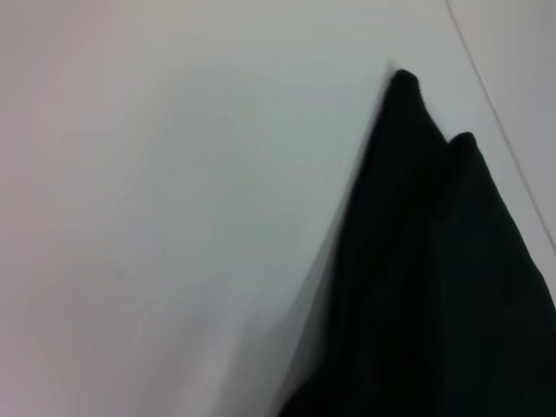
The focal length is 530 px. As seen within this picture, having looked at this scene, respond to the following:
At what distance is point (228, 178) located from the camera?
0.19 m

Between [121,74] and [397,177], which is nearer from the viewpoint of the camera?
[121,74]

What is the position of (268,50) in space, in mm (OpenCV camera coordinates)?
(-2, -66, 217)

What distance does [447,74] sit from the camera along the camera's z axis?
0.34 metres

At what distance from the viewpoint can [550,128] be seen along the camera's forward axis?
1.585 feet

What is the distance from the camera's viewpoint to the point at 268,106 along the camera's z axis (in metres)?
0.21

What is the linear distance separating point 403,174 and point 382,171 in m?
0.02

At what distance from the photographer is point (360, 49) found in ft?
0.88

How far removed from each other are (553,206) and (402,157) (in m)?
0.26

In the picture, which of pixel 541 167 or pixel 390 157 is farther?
pixel 541 167

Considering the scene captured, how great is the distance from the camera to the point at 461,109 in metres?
0.35

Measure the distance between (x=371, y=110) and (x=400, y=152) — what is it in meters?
0.03

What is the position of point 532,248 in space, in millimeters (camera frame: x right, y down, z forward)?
(207, 29, 425)

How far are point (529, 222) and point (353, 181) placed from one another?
0.24 meters

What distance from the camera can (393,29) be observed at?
0.961ft

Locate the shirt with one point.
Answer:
(434, 287)

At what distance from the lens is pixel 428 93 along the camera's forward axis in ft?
1.03
